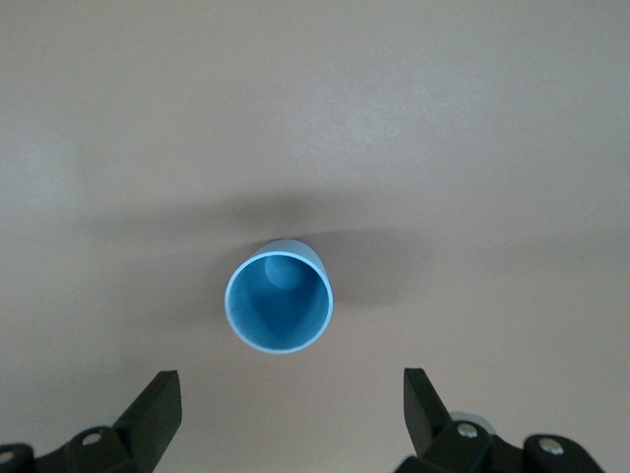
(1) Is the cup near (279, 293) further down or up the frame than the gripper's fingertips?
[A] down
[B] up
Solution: B
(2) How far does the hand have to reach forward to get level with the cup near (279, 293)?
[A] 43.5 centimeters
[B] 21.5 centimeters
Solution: B
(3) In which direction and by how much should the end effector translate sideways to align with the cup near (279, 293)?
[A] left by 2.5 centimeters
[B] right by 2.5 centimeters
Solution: A
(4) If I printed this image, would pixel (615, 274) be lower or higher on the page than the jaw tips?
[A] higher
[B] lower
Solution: A
